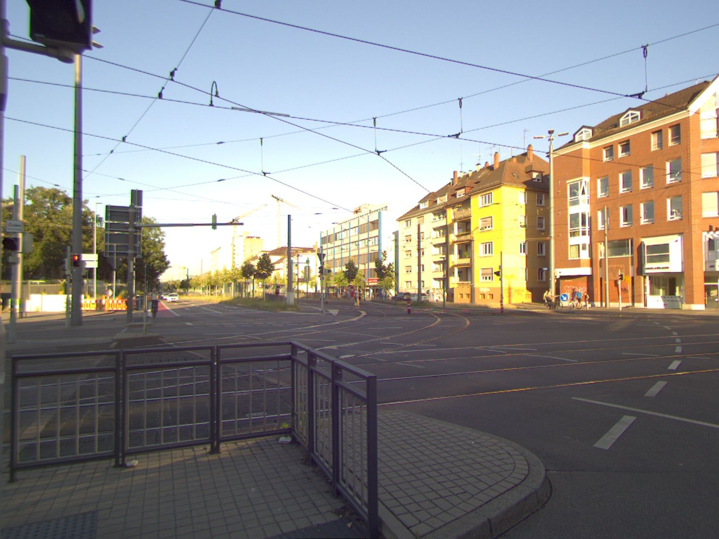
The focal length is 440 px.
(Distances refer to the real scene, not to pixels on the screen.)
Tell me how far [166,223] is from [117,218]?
2.59 metres

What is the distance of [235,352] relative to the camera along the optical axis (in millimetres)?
10524

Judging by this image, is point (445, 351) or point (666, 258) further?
point (666, 258)

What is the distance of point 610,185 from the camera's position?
4610 centimetres

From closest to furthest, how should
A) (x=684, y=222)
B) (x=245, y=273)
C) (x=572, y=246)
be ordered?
(x=684, y=222) → (x=572, y=246) → (x=245, y=273)

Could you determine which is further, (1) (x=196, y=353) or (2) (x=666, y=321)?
(2) (x=666, y=321)

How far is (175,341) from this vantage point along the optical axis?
41.2 feet

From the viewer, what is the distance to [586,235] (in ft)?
158

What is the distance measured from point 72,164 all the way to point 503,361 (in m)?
22.4

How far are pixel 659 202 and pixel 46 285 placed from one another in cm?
5670

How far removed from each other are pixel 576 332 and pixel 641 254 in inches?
1304

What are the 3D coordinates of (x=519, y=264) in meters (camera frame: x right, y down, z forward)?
(20.89, -0.66, 58.90)

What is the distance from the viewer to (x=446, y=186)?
75.3 meters

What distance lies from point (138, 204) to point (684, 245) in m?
43.6

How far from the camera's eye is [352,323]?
1928cm

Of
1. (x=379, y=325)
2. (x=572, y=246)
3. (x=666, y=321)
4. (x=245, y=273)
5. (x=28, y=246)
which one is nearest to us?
(x=28, y=246)

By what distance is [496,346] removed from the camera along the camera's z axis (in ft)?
38.3

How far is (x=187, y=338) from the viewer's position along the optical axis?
13.6m

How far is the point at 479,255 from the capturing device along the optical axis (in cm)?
6112

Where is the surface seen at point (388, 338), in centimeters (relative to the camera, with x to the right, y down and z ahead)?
(88, 203, 1349)

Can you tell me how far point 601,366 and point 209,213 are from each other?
22.6m

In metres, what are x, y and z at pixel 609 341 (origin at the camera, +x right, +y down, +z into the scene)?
(7.29, 2.02, 13.24)

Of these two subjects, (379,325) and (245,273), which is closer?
(379,325)
